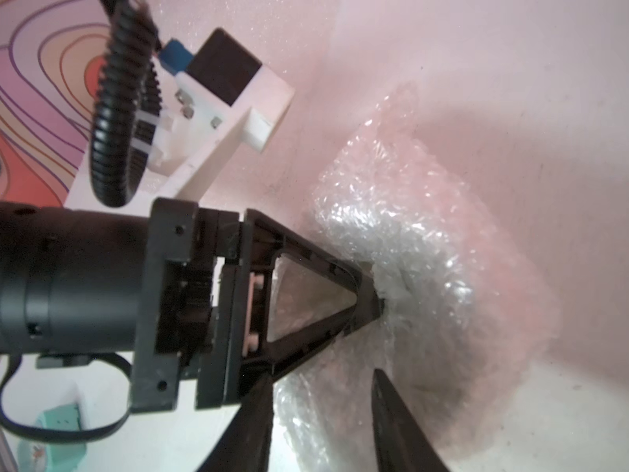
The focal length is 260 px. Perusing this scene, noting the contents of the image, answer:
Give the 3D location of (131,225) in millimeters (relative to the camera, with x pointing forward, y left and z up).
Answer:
(107, 71, 4)

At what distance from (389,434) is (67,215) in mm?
130

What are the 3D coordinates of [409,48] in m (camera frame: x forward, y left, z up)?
(0.229, -0.084, 0.154)

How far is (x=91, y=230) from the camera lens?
0.335 feet

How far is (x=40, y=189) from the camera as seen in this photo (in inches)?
18.75

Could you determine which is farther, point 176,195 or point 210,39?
point 210,39

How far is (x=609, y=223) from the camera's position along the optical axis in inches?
5.58

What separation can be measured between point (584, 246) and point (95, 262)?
0.237 metres

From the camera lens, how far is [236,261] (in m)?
0.104

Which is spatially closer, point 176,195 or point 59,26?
point 176,195

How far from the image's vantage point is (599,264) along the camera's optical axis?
0.140 meters

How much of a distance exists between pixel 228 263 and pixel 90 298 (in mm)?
46

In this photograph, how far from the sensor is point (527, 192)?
0.163 m

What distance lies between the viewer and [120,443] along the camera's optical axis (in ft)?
0.906

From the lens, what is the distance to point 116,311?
95mm

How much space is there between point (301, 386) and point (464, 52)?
0.823 feet

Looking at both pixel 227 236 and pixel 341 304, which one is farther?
pixel 341 304

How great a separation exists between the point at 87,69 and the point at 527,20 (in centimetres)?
64.7

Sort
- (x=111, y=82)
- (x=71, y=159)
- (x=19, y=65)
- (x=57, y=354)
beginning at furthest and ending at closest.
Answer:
(x=71, y=159)
(x=19, y=65)
(x=57, y=354)
(x=111, y=82)

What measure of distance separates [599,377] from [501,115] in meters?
0.157

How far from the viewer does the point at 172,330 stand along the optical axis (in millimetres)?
92

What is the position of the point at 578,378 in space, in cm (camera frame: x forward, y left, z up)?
(13.3, -14.0, -7.0)

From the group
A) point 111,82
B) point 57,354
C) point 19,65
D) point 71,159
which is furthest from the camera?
point 71,159
